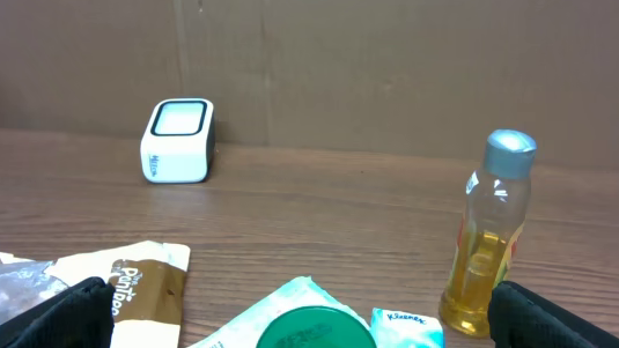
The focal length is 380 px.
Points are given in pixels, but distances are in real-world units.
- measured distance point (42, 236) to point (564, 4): 28 inches.
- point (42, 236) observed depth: 17 inches.
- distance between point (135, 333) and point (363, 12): 19 inches.
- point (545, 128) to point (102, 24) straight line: 29 inches.
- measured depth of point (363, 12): 21 inches.
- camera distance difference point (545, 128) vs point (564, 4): 3 inches.
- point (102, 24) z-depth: 24 inches.
